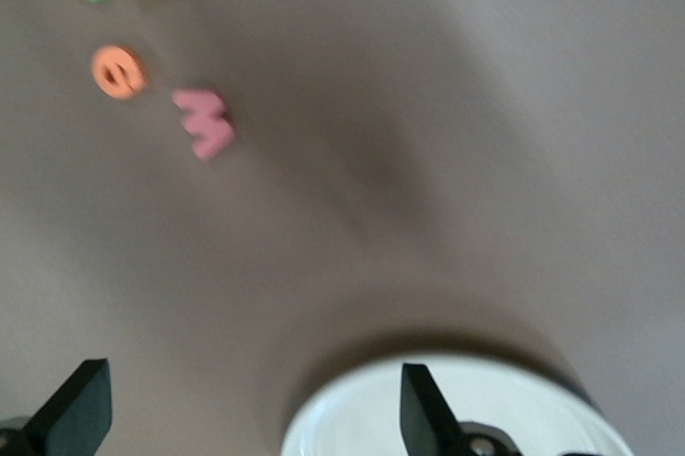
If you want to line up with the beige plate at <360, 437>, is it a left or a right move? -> Right
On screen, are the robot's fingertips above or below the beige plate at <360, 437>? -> Above
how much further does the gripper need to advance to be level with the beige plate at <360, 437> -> 12.0 cm
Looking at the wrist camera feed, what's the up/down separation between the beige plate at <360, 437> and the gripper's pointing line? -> Down: 10.1 cm
